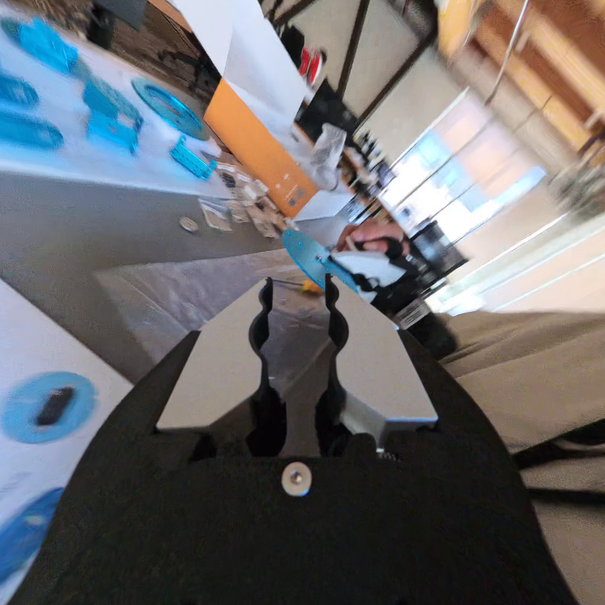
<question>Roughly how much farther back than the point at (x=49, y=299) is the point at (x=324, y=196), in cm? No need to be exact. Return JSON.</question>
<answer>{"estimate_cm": 37}</answer>
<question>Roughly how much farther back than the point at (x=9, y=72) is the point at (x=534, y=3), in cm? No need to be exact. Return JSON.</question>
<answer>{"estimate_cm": 291}</answer>
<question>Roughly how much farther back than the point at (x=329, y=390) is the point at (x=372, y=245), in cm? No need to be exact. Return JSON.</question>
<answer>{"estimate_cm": 19}</answer>
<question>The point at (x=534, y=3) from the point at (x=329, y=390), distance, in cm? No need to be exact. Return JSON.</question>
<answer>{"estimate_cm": 564}</answer>
